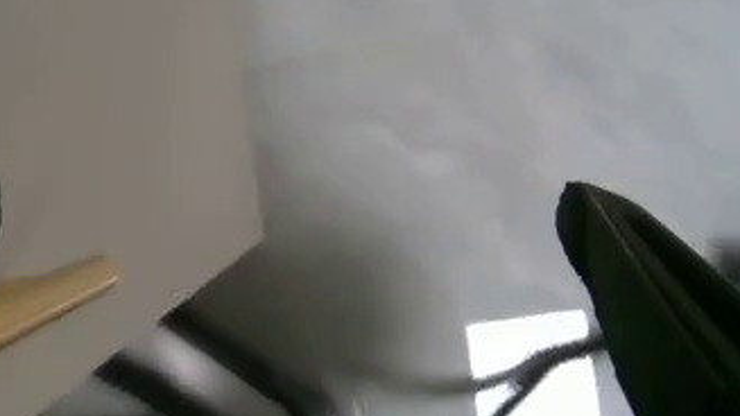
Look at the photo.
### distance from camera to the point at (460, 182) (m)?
Close to 0.733 m.

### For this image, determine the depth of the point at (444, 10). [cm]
It's roughly 72.5 cm from the lens.

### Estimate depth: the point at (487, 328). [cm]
Maybe 74.0 cm.

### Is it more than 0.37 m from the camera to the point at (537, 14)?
Yes.

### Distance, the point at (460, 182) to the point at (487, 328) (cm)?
Looks like 14.3 cm.

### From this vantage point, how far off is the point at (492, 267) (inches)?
Looks like 28.9 in.

